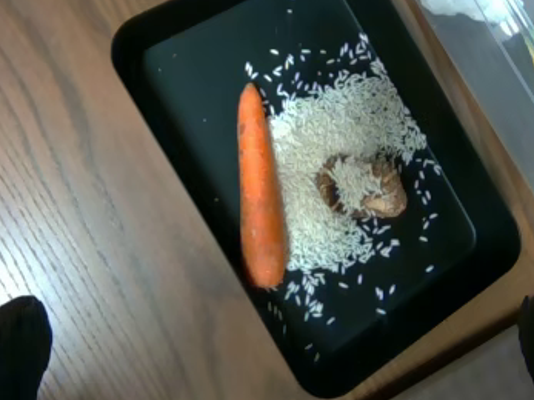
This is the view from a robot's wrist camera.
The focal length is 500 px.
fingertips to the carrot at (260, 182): 24 cm
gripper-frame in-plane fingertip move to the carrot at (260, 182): 2 cm left / 10 cm down
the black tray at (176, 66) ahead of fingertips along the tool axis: 26 cm
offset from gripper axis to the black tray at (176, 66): 8 cm left / 3 cm down
